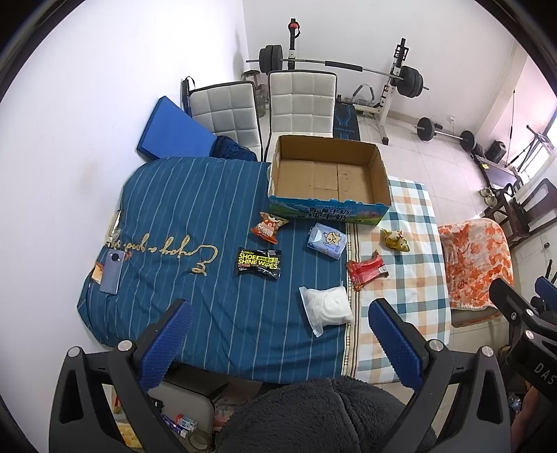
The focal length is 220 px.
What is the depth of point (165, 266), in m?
0.605
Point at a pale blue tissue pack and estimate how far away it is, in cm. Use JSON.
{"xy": [327, 240], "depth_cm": 59.8}
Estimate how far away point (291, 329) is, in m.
0.518
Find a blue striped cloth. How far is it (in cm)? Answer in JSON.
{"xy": [181, 216], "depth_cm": 67.0}
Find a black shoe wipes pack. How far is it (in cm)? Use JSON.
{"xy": [258, 261], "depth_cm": 58.7}
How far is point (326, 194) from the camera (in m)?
0.690
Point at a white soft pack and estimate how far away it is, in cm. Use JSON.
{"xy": [327, 307], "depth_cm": 48.8}
